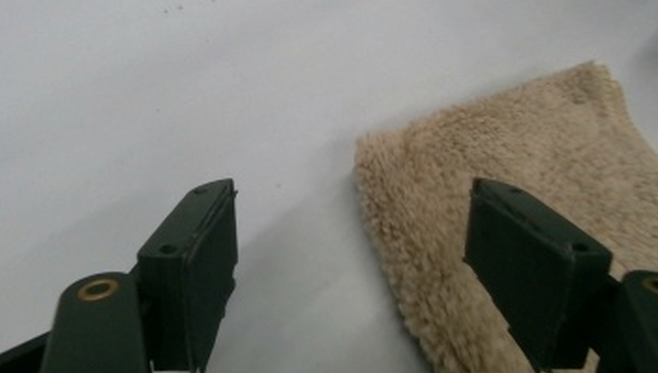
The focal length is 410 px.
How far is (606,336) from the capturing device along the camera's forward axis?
0.227 feet

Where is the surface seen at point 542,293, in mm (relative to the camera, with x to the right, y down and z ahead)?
(39, 19, 75)

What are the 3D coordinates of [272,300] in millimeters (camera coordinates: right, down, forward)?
(-18, 36, 129)

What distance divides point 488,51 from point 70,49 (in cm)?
18.3

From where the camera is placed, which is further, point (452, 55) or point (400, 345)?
point (452, 55)

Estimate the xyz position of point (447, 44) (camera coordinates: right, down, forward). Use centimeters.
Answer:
(5.6, -6.7, 19.4)

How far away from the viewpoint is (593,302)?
0.07 m

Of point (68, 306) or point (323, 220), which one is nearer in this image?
point (68, 306)

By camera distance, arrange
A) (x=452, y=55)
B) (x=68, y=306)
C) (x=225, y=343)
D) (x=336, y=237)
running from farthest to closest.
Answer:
(x=452, y=55), (x=336, y=237), (x=225, y=343), (x=68, y=306)

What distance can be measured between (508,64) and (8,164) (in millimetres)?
209

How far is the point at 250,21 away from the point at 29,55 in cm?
8.8

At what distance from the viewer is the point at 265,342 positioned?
0.403ft

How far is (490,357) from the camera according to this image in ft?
0.41

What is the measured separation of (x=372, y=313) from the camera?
133 millimetres

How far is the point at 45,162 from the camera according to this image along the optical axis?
5.24 inches

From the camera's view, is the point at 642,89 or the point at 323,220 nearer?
the point at 323,220

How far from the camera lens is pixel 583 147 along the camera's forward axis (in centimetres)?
16.7

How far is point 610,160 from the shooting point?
165 mm

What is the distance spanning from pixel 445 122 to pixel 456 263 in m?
0.06

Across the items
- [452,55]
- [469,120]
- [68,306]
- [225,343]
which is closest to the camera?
[68,306]

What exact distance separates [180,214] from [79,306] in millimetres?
26

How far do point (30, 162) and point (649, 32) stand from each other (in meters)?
0.30

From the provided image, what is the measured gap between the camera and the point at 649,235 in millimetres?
151
